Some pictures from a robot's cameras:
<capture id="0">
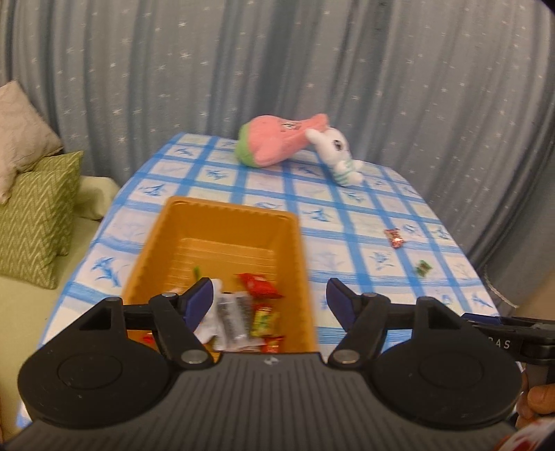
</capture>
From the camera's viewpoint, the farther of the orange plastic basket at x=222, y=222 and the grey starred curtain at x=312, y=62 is the grey starred curtain.
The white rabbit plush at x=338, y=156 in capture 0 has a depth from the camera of 61.4 cm.
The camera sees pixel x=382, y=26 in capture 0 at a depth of 60.9 cm.
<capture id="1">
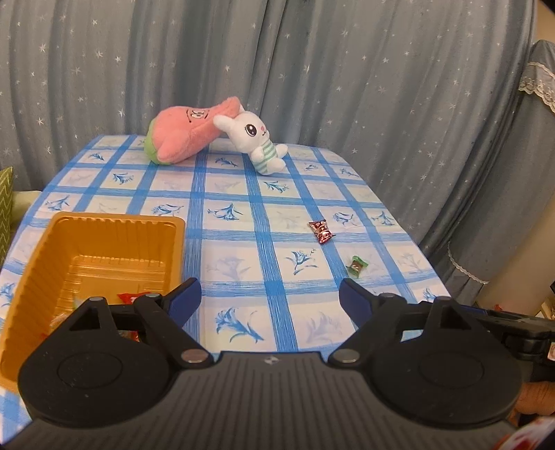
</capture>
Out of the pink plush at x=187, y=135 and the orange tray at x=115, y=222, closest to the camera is the orange tray.
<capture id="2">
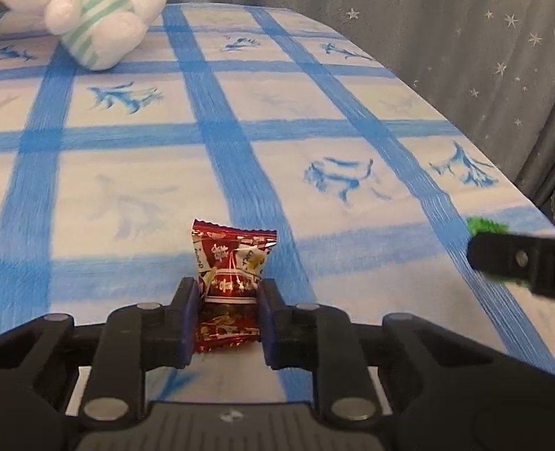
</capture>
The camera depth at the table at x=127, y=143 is 24.3 cm.
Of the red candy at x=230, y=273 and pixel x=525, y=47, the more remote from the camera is pixel x=525, y=47.
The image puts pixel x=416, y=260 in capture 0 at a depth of 48.2 cm.
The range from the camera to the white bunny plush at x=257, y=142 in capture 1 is 55.6 cm.
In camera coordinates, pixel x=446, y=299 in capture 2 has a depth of 20.3 cm.
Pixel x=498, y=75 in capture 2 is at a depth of 83.3 cm.
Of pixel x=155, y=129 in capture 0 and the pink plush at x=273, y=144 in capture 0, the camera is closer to the pink plush at x=273, y=144 in capture 0.
